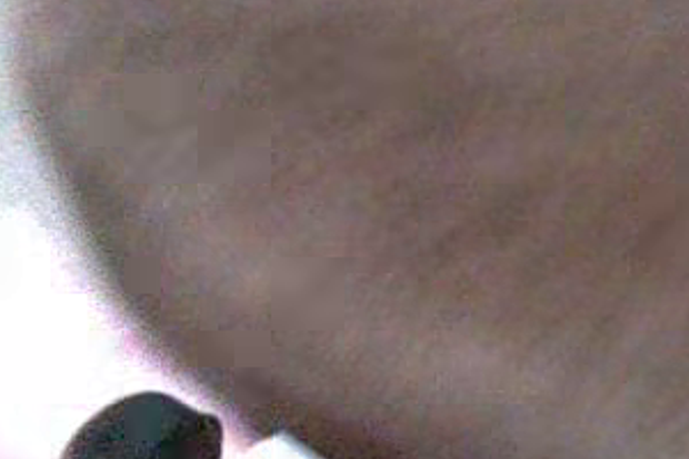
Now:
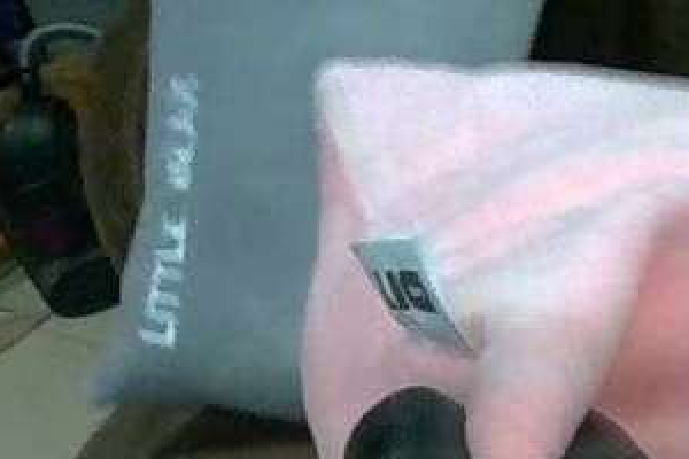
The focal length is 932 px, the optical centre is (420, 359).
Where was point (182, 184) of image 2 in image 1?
out of view
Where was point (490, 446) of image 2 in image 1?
moved
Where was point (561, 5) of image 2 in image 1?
out of view
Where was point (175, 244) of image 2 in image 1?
out of view
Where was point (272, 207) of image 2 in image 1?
out of view
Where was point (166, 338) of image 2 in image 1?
out of view
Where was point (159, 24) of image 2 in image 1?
out of view
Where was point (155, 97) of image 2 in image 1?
out of view
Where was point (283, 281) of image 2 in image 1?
out of view
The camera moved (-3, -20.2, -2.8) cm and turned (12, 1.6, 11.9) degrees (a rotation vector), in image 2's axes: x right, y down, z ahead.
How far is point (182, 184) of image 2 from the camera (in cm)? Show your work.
Match in image 1: out of view, so can't triangulate
Depth by eye ≈ 51.2 cm
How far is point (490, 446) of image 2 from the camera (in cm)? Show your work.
Match in image 1: it moved, so can't triangulate
Depth by eye ≈ 7.8 cm
